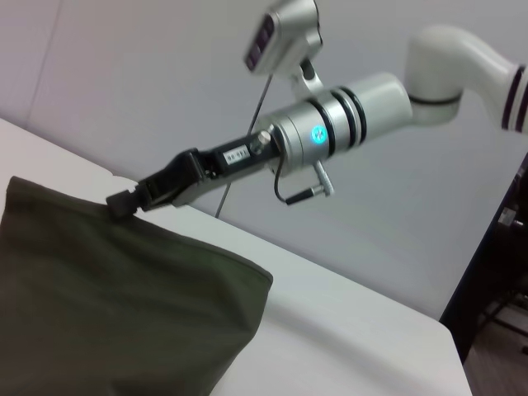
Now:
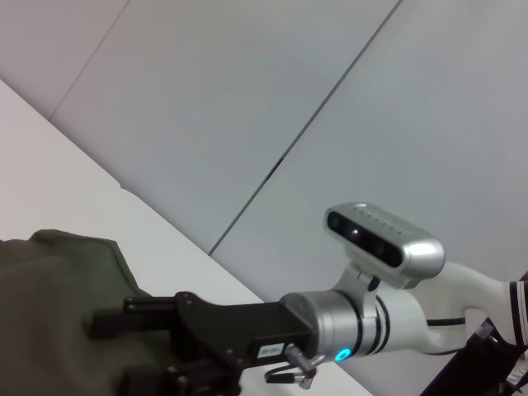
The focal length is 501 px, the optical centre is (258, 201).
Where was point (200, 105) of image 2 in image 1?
[166, 73]
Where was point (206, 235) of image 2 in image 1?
[208, 200]
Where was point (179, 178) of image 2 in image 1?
[166, 152]
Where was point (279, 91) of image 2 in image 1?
[239, 37]
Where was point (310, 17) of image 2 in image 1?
out of view
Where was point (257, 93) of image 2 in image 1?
[219, 45]
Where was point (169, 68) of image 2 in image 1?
[125, 44]
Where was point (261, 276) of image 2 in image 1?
[271, 225]
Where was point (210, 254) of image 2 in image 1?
[217, 216]
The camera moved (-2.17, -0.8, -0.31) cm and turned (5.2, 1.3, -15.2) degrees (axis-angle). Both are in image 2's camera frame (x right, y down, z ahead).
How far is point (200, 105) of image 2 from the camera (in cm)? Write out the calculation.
Same point in image 1: (166, 73)
Lens distortion: small
Corrected for the turn = (166, 73) rotated by (-5.2, -1.3, 15.2) degrees = (187, 99)
Disparity in x = 187 - 200 = -13 px
Pixels from centre = 187 - 258 = -71 px
Depth = (focal length · move right - pixels from centre · move ahead) / disparity = (501 · (-2.17) - (-71) · (-0.31)) / (-13) = (-1087.17 - 22.01) / (-13) = -1109.18 / (-13) = 85.3 cm
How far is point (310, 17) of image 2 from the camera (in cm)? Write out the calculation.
Same point in image 1: out of view, so can't triangulate
Depth ≈ 80.6 cm
